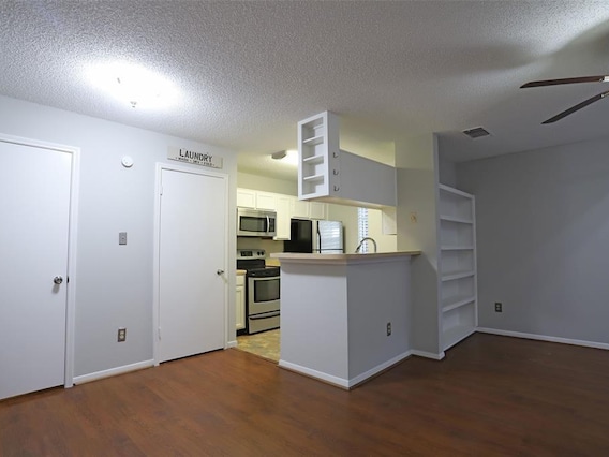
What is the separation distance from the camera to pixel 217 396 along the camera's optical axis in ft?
8.76

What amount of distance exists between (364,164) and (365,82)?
1.06 m

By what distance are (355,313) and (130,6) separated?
101 inches

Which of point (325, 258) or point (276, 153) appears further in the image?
point (276, 153)

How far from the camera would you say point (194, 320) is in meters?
3.71

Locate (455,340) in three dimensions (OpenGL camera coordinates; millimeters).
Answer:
(1864, -1382, -3943)

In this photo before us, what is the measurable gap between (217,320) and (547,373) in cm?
345

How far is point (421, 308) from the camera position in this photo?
3564mm

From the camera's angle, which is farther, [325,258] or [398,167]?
[398,167]

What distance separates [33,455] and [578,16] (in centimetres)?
394

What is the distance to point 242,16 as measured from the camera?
1.76 m

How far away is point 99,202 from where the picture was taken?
3.14 meters

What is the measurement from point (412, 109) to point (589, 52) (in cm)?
126

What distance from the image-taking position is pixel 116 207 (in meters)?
3.25

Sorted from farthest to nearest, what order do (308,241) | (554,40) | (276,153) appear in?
(308,241) > (276,153) > (554,40)

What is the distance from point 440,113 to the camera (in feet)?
9.94

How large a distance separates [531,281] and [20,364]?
5.50m

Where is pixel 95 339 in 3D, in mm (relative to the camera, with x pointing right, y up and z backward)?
(-1914, -1023, -3073)

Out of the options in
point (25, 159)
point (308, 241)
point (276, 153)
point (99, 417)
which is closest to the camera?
point (99, 417)

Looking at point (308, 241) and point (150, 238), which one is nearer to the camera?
point (150, 238)

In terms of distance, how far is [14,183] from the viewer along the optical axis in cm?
274

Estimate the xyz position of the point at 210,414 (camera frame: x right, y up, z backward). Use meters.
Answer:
(-0.67, -1.34, -2.38)

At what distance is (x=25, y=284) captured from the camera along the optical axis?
2.77 metres
